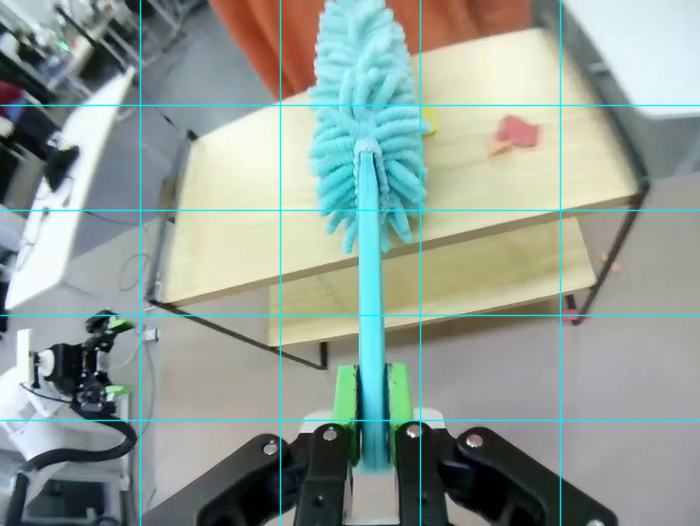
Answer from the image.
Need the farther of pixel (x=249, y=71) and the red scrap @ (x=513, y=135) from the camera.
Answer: Pixel (x=249, y=71)
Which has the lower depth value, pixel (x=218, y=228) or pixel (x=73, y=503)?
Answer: Pixel (x=218, y=228)
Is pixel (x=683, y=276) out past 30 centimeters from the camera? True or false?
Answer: True
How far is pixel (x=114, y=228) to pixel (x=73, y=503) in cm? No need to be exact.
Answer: About 194 centimeters
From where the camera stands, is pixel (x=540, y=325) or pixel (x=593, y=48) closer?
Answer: Pixel (x=540, y=325)
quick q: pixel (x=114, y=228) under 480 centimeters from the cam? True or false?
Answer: True
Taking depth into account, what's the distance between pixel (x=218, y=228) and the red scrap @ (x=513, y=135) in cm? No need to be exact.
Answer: About 26 centimeters
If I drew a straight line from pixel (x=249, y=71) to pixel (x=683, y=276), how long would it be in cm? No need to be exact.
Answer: About 292 centimeters
